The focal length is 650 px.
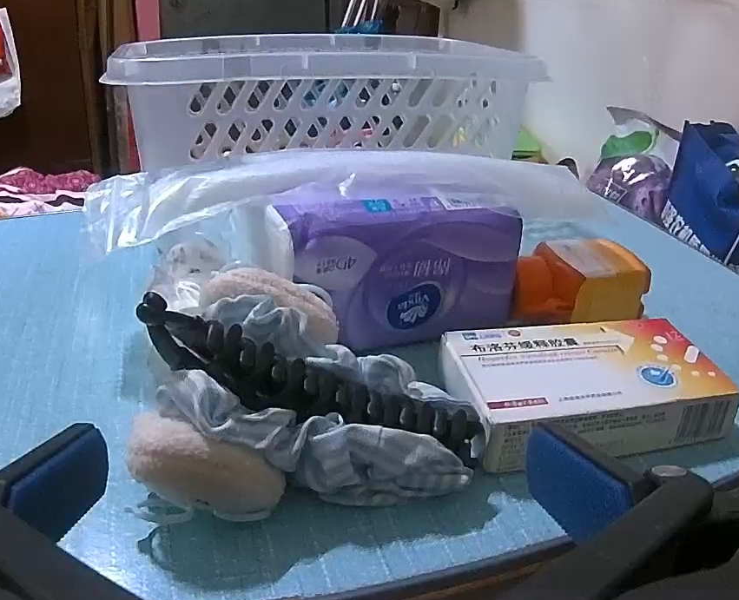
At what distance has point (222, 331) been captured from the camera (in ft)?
0.688

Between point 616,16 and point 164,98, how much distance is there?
1027mm

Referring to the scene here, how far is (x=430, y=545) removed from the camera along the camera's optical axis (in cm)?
20.6

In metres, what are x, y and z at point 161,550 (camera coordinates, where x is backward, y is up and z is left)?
(-0.195, -0.084, 0.068)

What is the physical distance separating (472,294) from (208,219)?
0.132 meters

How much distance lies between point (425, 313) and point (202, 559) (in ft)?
0.528

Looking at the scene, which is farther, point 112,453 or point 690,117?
point 690,117

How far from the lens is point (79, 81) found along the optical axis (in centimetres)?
220.0

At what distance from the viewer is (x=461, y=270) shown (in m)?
0.307

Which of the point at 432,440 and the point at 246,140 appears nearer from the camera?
the point at 432,440

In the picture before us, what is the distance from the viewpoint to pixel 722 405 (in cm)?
25.0

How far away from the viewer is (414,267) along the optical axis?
11.63 inches

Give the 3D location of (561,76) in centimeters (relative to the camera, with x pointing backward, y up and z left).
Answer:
(-127.4, 46.7, -41.4)

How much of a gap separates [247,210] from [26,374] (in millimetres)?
134

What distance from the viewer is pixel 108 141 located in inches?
96.99

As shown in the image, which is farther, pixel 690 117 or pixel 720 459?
pixel 690 117

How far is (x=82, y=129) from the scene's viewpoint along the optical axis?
228.3 centimetres

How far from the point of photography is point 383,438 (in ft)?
0.694

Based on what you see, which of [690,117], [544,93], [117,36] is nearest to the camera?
[690,117]

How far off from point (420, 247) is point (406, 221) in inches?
0.53

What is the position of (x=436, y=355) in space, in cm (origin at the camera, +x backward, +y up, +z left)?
(-31.4, -2.7, -3.3)

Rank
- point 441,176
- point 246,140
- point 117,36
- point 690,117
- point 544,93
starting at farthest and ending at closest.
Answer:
point 117,36
point 544,93
point 690,117
point 246,140
point 441,176

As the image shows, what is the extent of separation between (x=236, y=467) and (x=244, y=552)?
0.101ft
